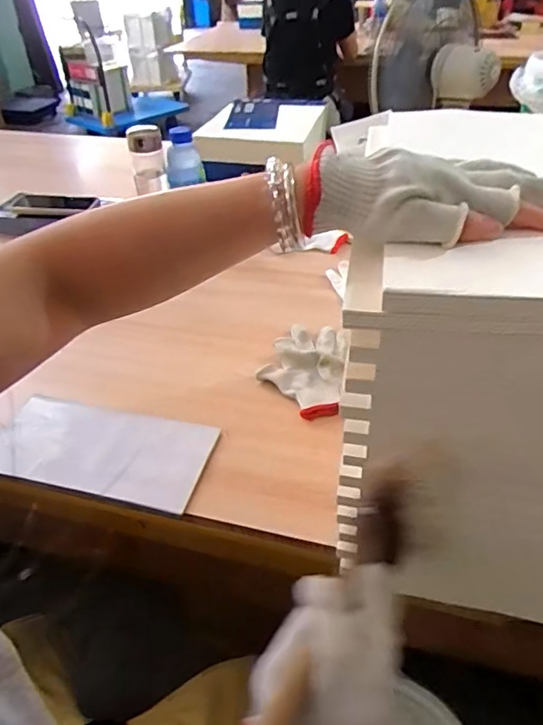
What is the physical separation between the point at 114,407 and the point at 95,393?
0.043 metres

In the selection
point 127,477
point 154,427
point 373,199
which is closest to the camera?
point 373,199

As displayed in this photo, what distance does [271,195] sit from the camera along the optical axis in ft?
1.132

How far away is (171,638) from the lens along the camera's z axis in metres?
1.130

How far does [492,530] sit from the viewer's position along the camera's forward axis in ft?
1.322

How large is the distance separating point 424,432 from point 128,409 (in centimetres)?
43.6

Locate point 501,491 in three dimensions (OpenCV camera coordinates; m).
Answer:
(0.162, 0.091, 0.378)

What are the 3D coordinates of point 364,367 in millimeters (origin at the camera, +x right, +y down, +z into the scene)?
(59, 3, 338)

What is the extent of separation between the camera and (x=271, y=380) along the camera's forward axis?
0.712 m

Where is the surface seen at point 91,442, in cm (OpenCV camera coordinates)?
(-21.7, 9.6, 64.2)

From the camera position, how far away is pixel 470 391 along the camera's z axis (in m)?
0.334

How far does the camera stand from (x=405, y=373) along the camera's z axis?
336 mm

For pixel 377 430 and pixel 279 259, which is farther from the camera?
pixel 279 259

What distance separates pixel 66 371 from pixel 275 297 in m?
0.348

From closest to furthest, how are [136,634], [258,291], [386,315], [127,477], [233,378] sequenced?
1. [386,315]
2. [127,477]
3. [233,378]
4. [258,291]
5. [136,634]

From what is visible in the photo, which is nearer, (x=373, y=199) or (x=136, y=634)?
(x=373, y=199)

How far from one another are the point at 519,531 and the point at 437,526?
6.4 cm

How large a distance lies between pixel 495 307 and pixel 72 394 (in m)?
0.573

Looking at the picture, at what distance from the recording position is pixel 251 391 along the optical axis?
2.316 feet

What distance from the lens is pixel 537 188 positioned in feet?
1.177

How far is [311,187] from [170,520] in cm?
39.0

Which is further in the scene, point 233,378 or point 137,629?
point 137,629

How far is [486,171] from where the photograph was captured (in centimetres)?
36.5
